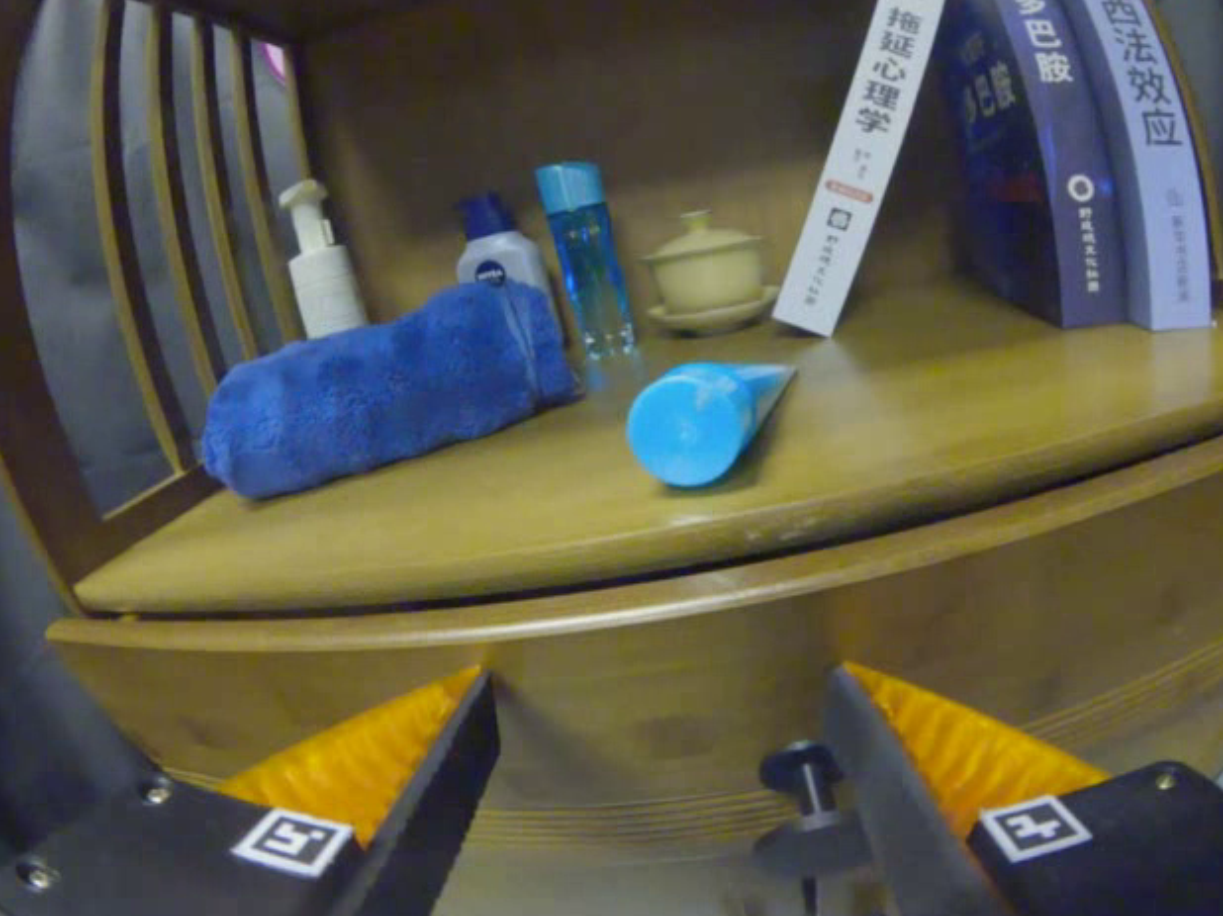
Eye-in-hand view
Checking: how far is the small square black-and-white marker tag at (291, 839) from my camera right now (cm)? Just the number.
5.8
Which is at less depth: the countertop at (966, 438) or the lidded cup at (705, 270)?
countertop
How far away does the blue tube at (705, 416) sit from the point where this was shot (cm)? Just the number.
16.8
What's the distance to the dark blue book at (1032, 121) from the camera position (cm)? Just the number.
22.5
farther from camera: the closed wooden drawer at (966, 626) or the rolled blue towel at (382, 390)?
rolled blue towel
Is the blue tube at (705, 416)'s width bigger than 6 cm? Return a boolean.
False
